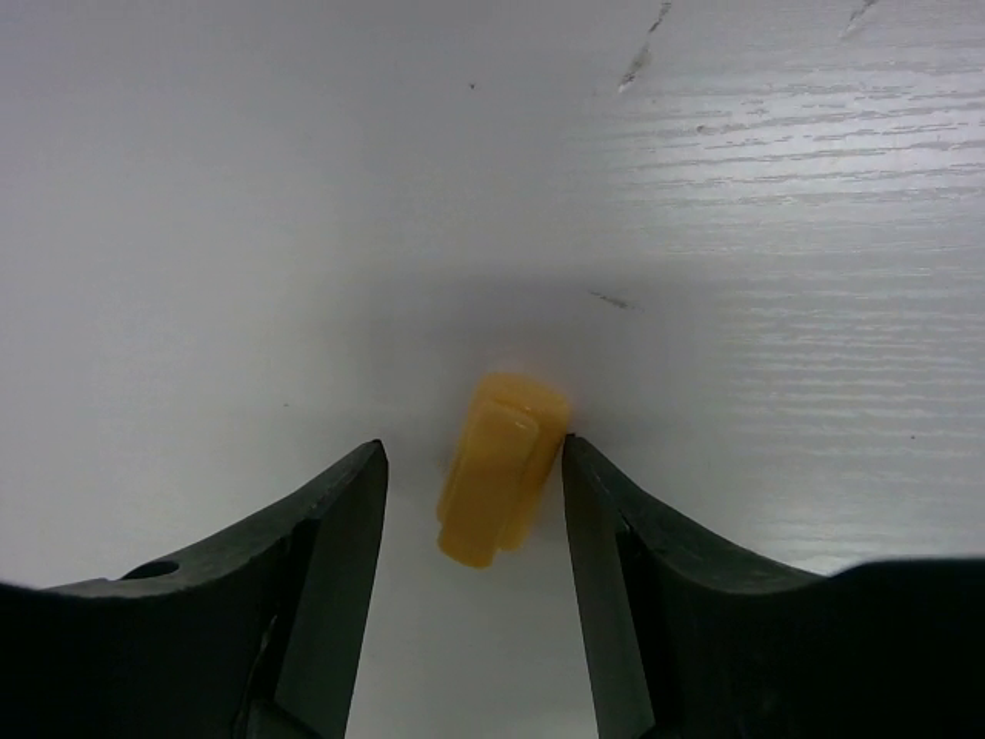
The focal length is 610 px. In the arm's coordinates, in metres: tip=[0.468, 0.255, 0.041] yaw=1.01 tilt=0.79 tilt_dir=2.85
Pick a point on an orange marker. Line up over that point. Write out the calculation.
Orange marker: at (511, 439)
Where the gripper would land: (474, 452)
Gap right in the picture ≈ 0.010 m
Gap up in the picture ≈ 0.004 m
Picture right, in the arm's axes = (cos(yaw), sin(yaw)) = (cos(1.01), sin(1.01)) = (0.532, 0.847)
Picture up, in the arm's axes = (-sin(yaw), cos(yaw)) = (-0.847, 0.532)
Move = gap right × picture right + gap up × picture up = 0.010 × (0.532, 0.847) + 0.004 × (-0.847, 0.532) = (0.002, 0.011) m
Target = tip + move = (0.468, 0.255) + (0.002, 0.011) = (0.470, 0.266) m
Distance to move = √(0.002² + 0.011²) = 0.011 m
Already lined up (within 0.02 m)? 0.011 < 0.02, so yes
